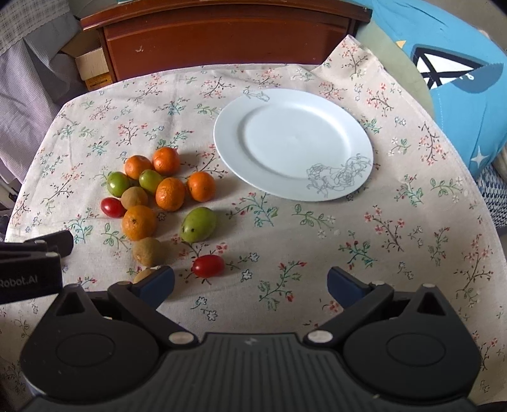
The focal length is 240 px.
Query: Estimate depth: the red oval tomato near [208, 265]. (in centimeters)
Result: Looks like 19.1 cm.
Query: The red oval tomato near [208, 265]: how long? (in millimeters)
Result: It's 29 mm long.
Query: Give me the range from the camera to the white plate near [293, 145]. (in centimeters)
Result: About 28.0 cm.
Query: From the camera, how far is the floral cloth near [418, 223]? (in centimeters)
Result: The depth is 23.5 cm.
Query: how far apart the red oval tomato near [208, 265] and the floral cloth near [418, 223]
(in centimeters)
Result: About 24.5 cm.
